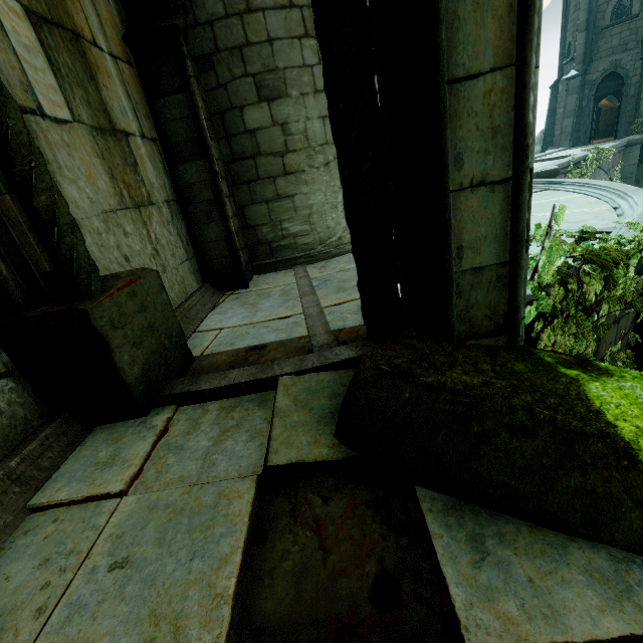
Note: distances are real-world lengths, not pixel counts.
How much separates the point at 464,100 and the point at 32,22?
3990 mm

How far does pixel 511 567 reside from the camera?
119cm

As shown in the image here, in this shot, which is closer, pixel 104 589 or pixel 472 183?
pixel 104 589

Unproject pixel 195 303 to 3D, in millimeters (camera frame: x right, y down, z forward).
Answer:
(-1880, -262, 4793)

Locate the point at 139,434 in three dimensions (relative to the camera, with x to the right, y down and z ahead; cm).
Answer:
(-128, 80, 226)

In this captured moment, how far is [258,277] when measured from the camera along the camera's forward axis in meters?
6.17

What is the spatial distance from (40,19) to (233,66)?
280cm

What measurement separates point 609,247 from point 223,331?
4.04 metres

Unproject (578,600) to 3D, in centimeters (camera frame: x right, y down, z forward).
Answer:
(85, 93, 107)

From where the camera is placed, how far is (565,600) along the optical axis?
3.53 ft

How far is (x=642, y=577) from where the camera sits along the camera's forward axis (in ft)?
3.57

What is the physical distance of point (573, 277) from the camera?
2693mm

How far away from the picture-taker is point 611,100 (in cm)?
2111

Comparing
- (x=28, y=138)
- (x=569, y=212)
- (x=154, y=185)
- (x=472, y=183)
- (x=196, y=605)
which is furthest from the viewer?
(x=569, y=212)

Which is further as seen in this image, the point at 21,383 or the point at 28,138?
the point at 21,383

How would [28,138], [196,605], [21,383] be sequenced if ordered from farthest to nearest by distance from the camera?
[21,383] → [28,138] → [196,605]

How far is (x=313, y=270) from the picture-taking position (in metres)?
5.81

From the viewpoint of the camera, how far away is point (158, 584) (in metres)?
1.33

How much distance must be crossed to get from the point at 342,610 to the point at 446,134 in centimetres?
221

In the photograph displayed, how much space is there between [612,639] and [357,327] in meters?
2.55

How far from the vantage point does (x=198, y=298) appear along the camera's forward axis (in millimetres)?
4992

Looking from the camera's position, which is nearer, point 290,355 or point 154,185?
point 290,355

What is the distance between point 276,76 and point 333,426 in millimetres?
5873
